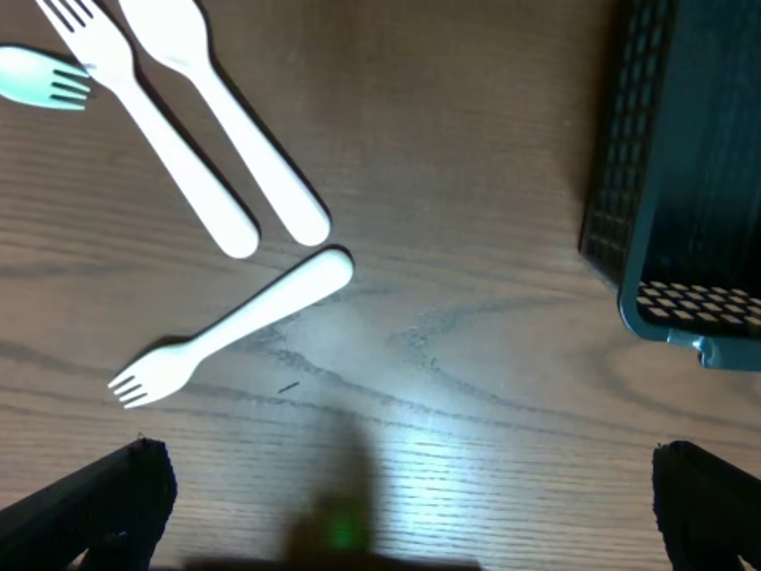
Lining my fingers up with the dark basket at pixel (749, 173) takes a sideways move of 19.5cm right.
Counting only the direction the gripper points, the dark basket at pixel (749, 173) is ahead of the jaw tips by 21.8cm.
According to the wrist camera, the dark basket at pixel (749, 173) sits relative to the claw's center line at 0.2cm up.
